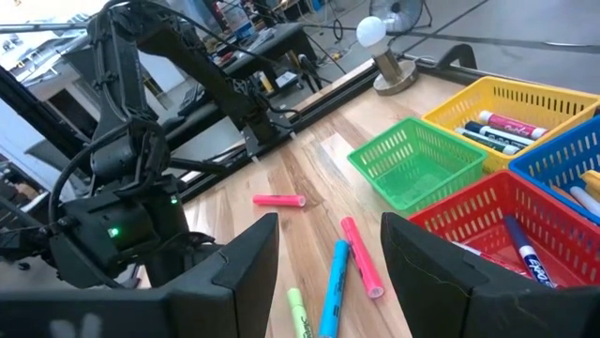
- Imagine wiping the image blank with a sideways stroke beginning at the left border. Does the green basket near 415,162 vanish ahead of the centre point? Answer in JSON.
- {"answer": "no"}
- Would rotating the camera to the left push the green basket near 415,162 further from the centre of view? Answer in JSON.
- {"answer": "yes"}
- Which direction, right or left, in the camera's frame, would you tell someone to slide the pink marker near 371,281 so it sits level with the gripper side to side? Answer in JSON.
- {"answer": "left"}
